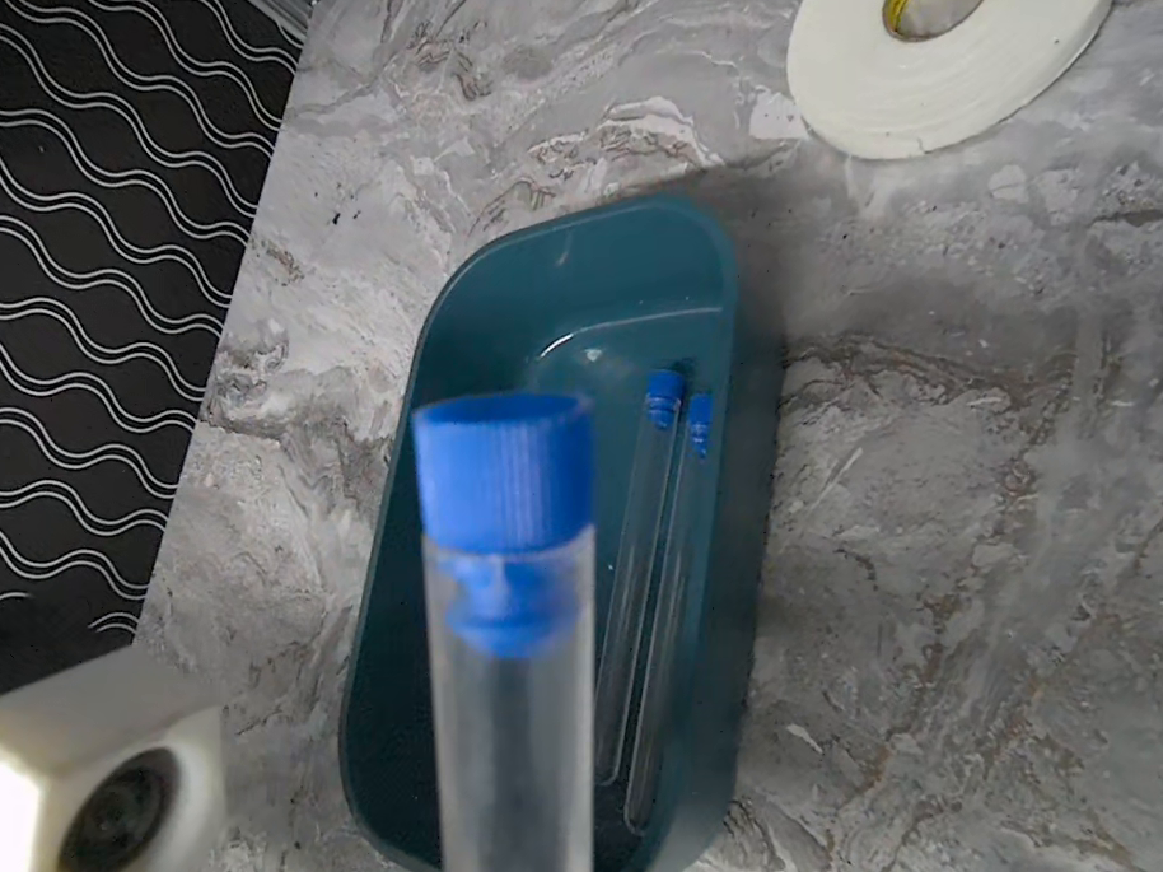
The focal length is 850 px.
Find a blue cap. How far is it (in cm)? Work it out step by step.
Location: (503, 450)
Endpoints: (417, 481), (594, 466)
Size in pixels = sqrt((594 - 417)**2 + (481 - 466)**2) = 178 px
Physical size ~ 1.6 cm
Distance from the camera = focal length * physical size / size in pixels = 850 * 1.6 / 178 = 7.6 cm
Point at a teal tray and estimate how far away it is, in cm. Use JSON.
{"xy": [605, 295], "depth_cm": 38.5}
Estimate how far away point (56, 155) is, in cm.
64.2
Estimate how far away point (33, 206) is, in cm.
63.2
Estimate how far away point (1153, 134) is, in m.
0.28
